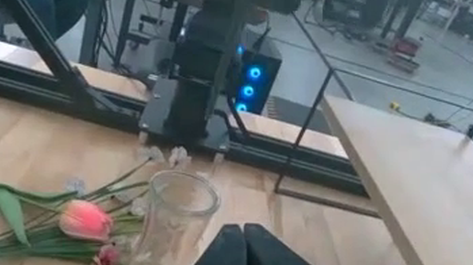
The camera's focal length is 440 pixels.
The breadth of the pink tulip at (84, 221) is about 1.7 inches.
